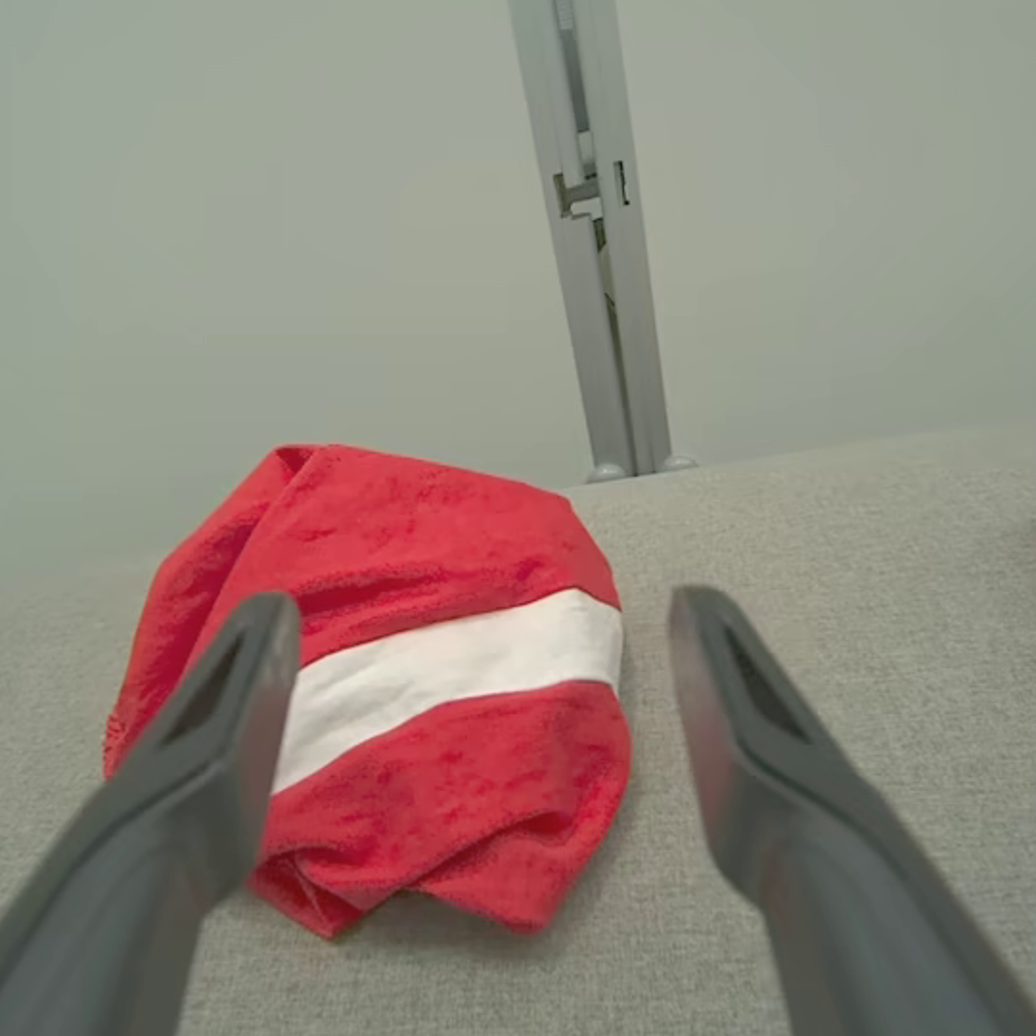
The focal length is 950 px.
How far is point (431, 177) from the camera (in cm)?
79.6
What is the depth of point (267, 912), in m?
0.29
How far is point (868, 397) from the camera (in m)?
0.81
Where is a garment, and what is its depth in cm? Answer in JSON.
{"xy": [454, 749], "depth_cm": 26.5}
